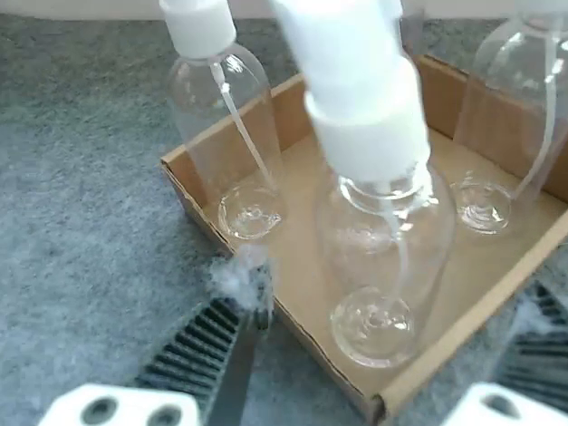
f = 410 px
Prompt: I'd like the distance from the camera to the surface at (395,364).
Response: 6.9 in

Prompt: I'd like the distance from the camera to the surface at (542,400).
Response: 3.0 in

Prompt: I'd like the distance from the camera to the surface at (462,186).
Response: 8.8 in

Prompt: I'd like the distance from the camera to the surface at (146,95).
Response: 13.1 in

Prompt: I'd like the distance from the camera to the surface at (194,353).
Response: 3.7 in

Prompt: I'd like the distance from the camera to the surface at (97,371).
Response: 7.5 in

